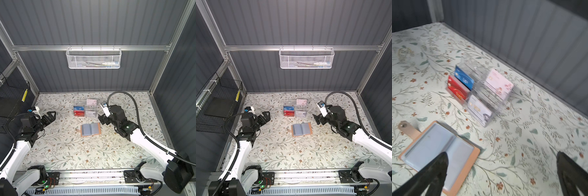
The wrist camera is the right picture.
(1) In which direction and by how much should the end effector translate sideways to align with the holder near column 433, row 145? [mm] Tell me briefly.
Solution: 168 mm to the left, approximately.
(2) The pink-white card near column 499, row 84: nearer than 100 mm to the end effector's fingertips?
Solution: no
(3) Quick check: fingertips to the silver card near column 478, row 108, along the approach axis, how far? [mm] Tell me briefly.
Solution: 226 mm in the pointing direction.
(4) Is the gripper going to be short of the holder near column 433, row 145 even after moving 60 mm in the direction it points?
Solution: yes
(5) What direction, left or right, puts the gripper in line with the silver card near column 478, row 108? Tell me briefly.
Solution: Should be left.
